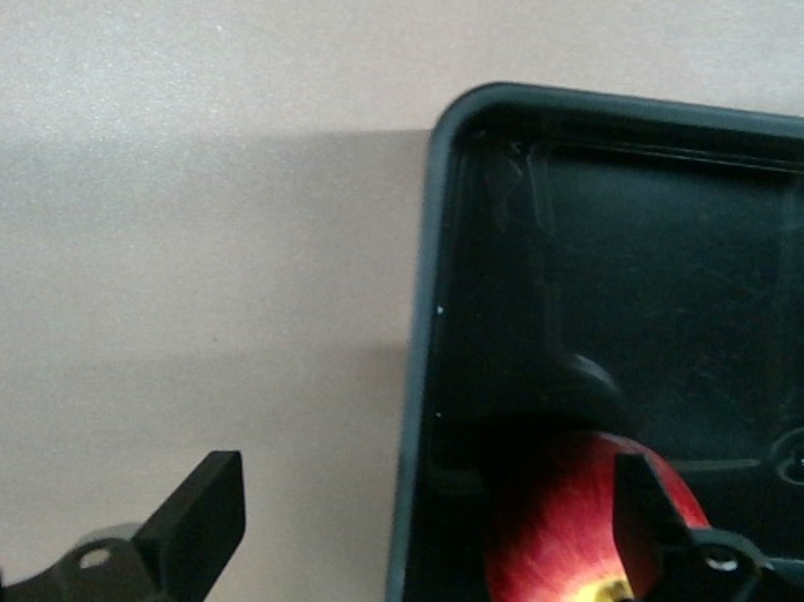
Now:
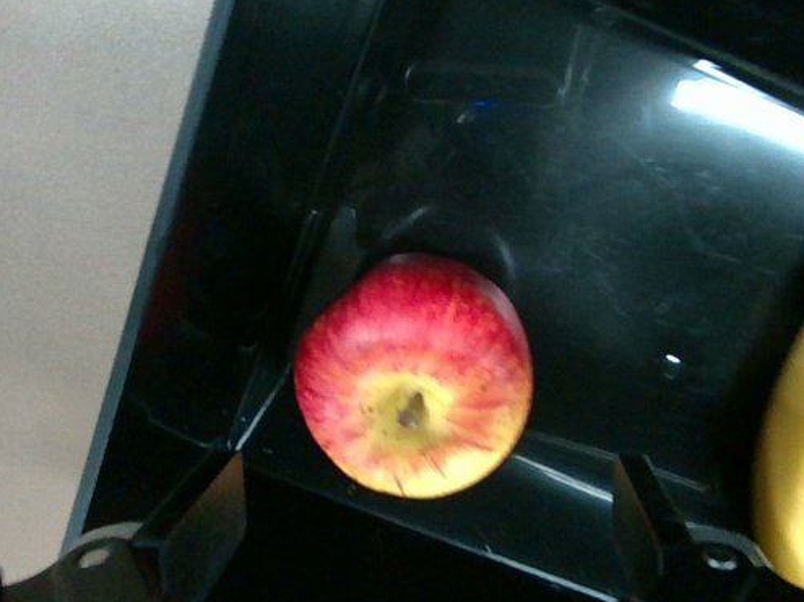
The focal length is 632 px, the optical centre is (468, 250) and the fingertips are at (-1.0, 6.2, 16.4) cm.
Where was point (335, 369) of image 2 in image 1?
[543, 594]
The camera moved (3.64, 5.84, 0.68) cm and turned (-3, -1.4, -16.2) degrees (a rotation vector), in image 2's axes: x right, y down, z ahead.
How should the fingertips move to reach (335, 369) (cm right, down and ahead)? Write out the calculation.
Match in image 1: (543, 594)
Lens distortion: small
Corrected for the turn = (543, 594) rotated by (3, 1.4, 16.2) degrees = (464, 562)
Shift in y = 562 - 369 = 193 px
Pixels from centre = 562 - 250 = 312 px
Depth = (focal length * move down - pixels from centre * move ahead) / shift = (632 * 5.84 - 312 * 0.68) / 193 = (3690.88 - 212.16) / 193 = 3478.72 / 193 = 18.0 cm
Right of the camera = (x - centre x) * depth / focal length = (335 - 468) * 18.0 / 632 = -3.8 cm
Down from the camera = (y - centre y) * depth / focal length = (369 - 250) * 18.0 / 632 = 3.4 cm
Offset = (right, down, depth) - fingertips = (-3.8, 3.4, 18.0) - (-1.0, 6.2, 16.4) = (-2.8, -2.8, 1.6) cm
Is that point where the fingertips would close? no
